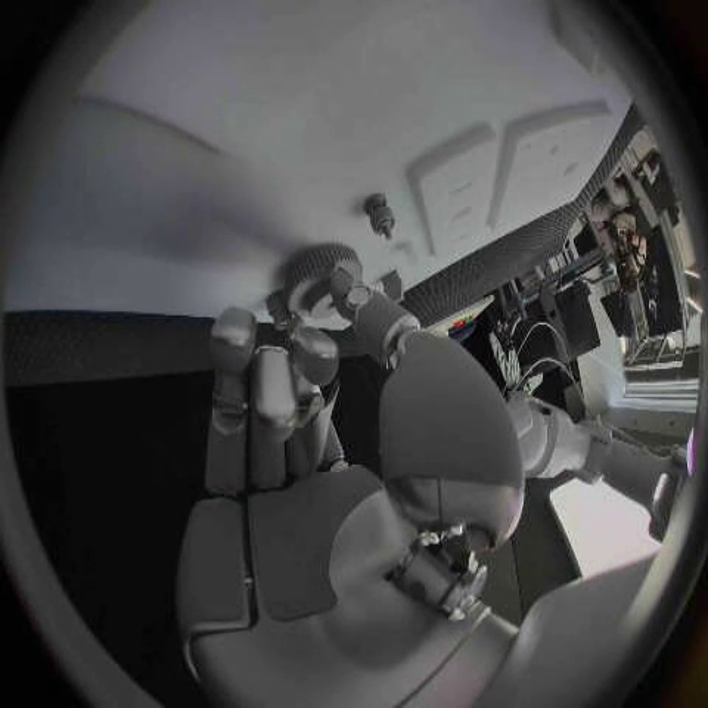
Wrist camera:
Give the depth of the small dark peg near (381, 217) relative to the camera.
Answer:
around 95 mm
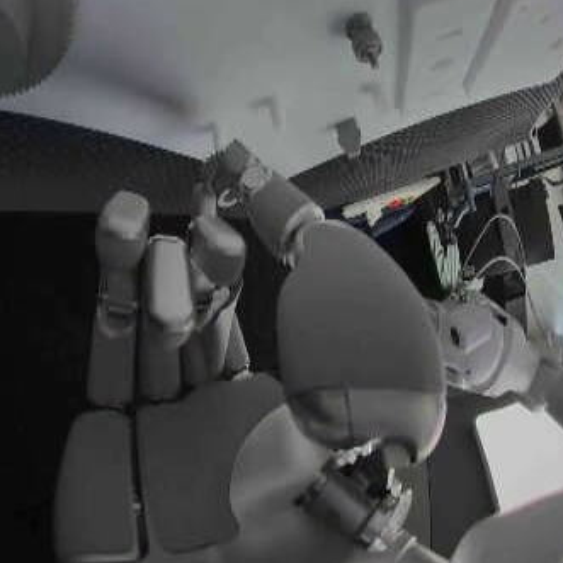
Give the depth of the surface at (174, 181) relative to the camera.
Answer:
around 200 mm
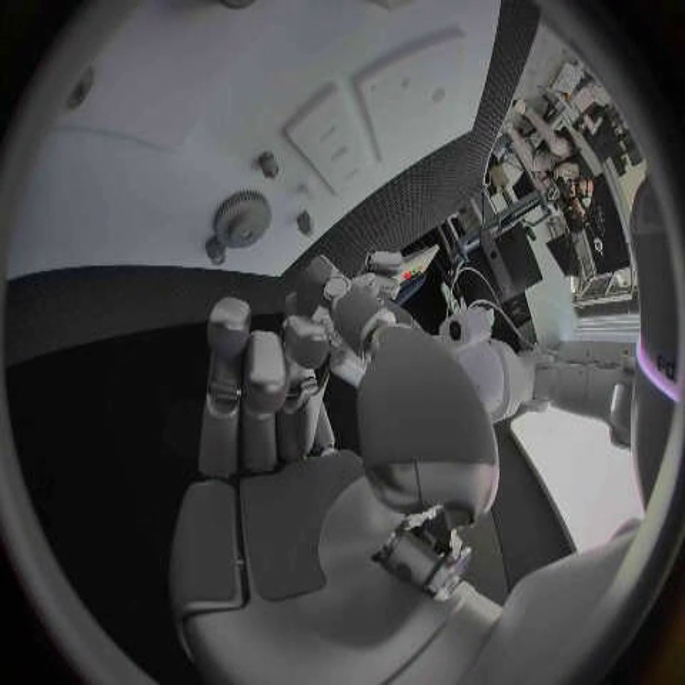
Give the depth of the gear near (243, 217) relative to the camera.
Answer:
around 155 mm
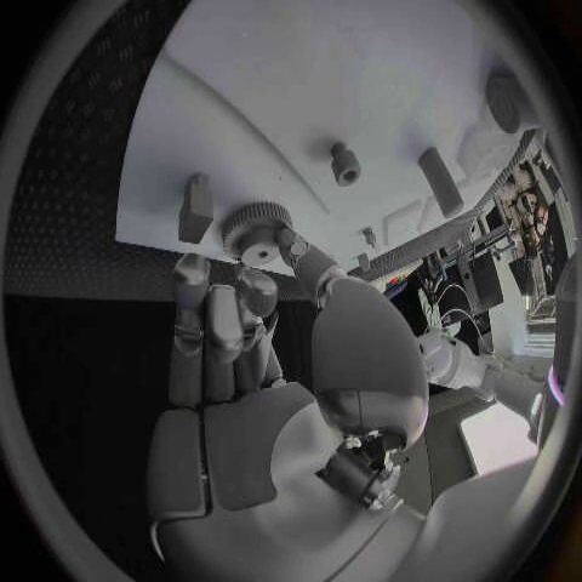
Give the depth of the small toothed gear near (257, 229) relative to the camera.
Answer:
around 116 mm
